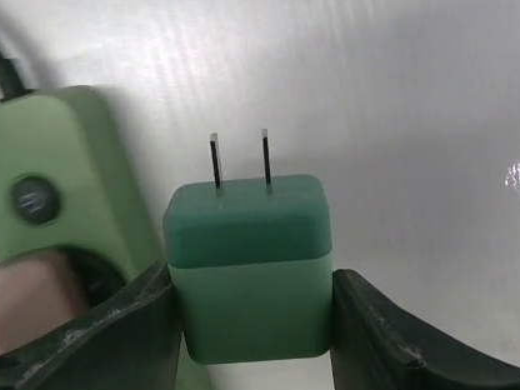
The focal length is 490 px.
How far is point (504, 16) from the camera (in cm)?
16.2
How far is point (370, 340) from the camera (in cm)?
9.1
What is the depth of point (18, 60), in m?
0.170
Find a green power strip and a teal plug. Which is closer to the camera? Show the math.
Green power strip: at (38, 159), depth ≈ 15.1 cm
Teal plug: at (246, 240), depth ≈ 11.7 cm
Compare the depths: 11.7 < 15.1
Closer to the camera: teal plug
